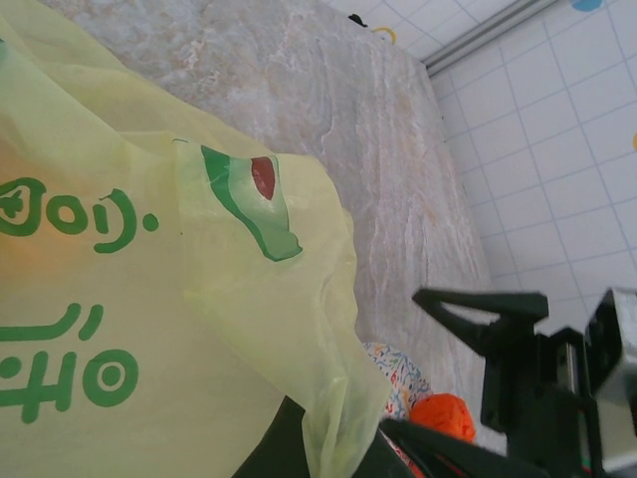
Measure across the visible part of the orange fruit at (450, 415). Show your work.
Real size ≈ 5.6 cm
Edge pixels: (417, 403), (473, 423)
Size in the image = √((473 - 417)² + (423 - 403)²) = 59 px
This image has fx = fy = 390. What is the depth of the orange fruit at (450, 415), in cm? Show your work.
Depth = focal length × real size / size in the image = 390 × 5.6 / 59 = 37.0 cm
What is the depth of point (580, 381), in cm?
21.2
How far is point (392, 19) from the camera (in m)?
0.634
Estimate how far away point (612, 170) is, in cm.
62.3
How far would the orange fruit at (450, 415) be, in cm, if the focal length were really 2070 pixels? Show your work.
Depth = focal length × real size / size in the image = 2070 × 5.6 / 59 = 196.5 cm
